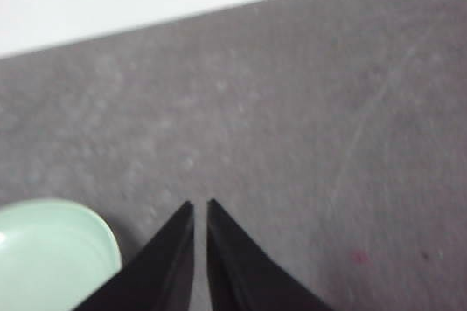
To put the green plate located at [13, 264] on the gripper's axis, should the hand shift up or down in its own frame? down
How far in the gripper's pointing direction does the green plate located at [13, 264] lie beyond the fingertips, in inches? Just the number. 5.8
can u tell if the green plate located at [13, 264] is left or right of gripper left
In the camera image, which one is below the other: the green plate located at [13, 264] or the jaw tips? the green plate located at [13, 264]
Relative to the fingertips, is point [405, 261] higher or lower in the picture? lower
